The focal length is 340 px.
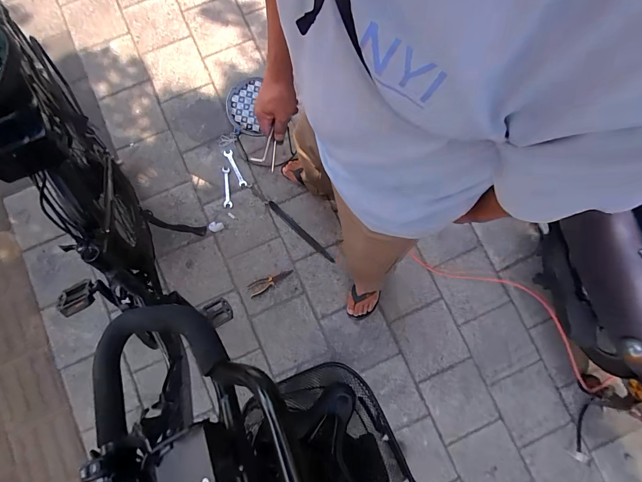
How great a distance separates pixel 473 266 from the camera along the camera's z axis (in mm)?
1424

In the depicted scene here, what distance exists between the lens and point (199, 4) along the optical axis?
145.2 cm

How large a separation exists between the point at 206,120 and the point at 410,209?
119.5 cm

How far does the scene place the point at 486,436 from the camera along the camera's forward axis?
134.7 cm

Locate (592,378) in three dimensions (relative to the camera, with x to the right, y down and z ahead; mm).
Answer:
(1036, 524, 1379)

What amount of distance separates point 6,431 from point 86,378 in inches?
13.50

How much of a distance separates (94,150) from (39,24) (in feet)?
3.037

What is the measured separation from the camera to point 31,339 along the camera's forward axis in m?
1.258

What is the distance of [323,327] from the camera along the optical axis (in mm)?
1356

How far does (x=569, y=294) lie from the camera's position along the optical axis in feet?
3.787

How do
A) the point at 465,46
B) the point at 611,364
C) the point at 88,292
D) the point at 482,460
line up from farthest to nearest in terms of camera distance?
the point at 482,460, the point at 611,364, the point at 88,292, the point at 465,46

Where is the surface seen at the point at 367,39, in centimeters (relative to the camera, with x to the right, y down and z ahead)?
(2.8, -12.3, 20.5)

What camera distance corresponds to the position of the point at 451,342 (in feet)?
4.555

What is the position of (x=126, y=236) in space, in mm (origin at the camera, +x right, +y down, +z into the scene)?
(-635, -16, 1061)

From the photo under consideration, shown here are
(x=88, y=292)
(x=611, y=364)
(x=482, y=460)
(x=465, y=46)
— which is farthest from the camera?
(x=482, y=460)

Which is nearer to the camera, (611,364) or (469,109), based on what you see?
(469,109)

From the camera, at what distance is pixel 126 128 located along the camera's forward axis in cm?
138.8

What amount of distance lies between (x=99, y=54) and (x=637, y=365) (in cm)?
218.7

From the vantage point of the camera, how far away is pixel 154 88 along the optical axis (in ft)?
4.646

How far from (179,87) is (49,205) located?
93.8cm

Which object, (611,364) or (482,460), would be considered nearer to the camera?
(611,364)

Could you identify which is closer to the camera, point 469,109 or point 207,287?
point 469,109

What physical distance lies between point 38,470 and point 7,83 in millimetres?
1362
